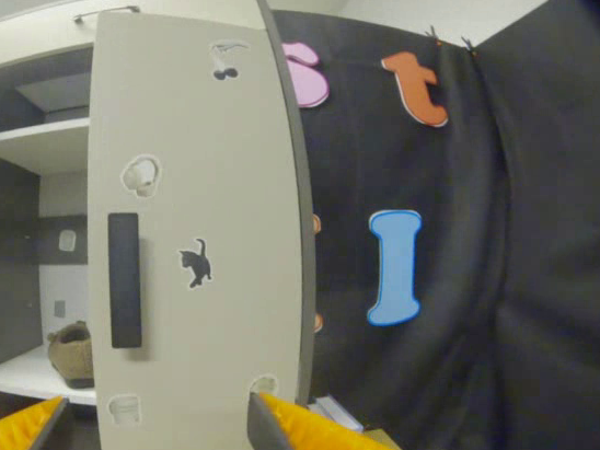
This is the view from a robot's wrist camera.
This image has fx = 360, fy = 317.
- What's the range from the camera to point (315, 380)? Round it.
- 81 cm.
- distance from camera to point (307, 44)? Round it.
- 88 cm.
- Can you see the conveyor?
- Nope.
- Can you measure point (169, 54) to the shoe cabinet seen at (134, 19)? Round it.
- 8 cm.
